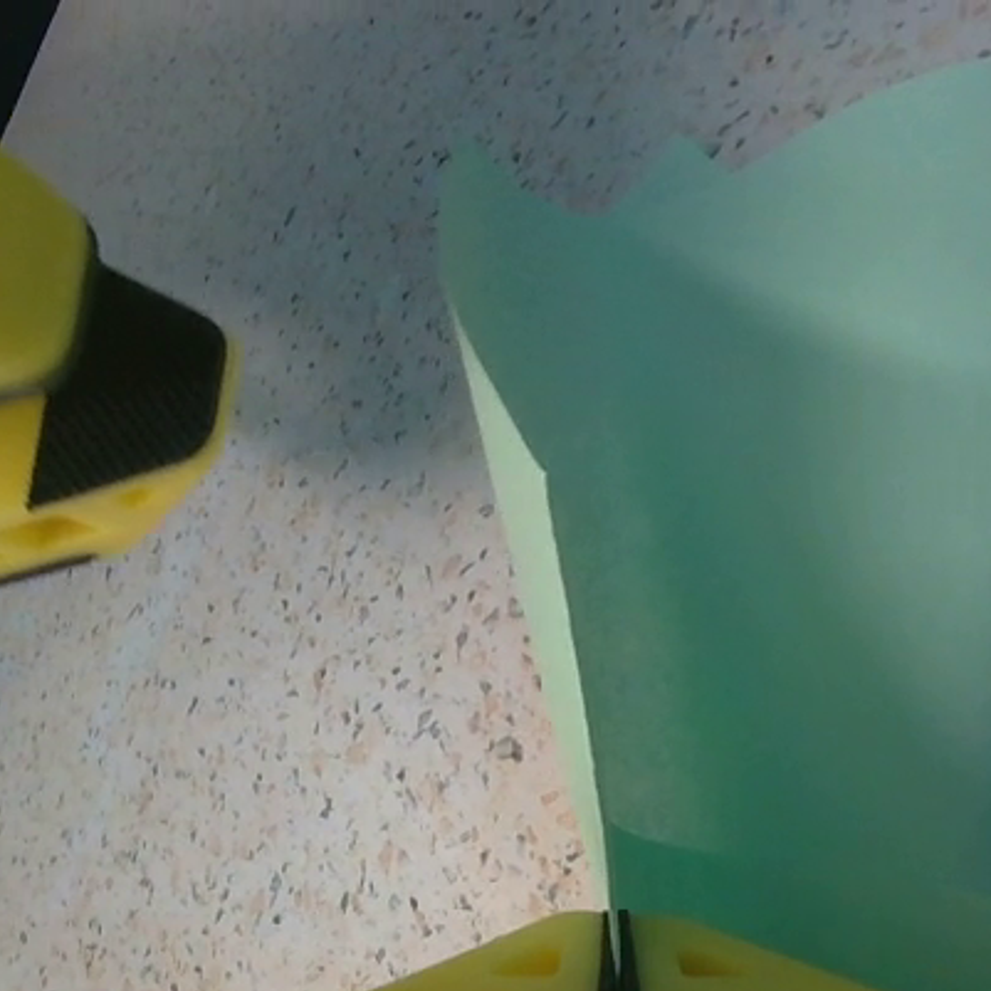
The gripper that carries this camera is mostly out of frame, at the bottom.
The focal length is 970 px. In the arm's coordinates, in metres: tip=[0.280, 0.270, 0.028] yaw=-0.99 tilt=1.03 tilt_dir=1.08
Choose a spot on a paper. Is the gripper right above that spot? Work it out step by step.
Paper: at (745, 381)
Spot straight below the gripper: (739, 966)
Error right in the picture: about 0.008 m
Error up in the picture: about 0.072 m
Picture right, in the arm's axes = (cos(yaw), sin(yaw)) = (cos(-0.99), sin(-0.99)) = (0.549, -0.836)
Picture up, in the arm's axes = (-sin(yaw), cos(yaw)) = (0.836, 0.549)
Move = error right * picture right + error up * picture up = 0.008 * (0.549, -0.836) + 0.072 * (0.836, 0.549) = (0.065, 0.033) m
Target = tip + move = (0.280, 0.270) + (0.065, 0.033) = (0.345, 0.303) m
Length of the move = sqrt(0.065^2 + 0.033^2) = 0.073 m
Lined up (within 0.02 m)? 0.073 >= 0.02, so no
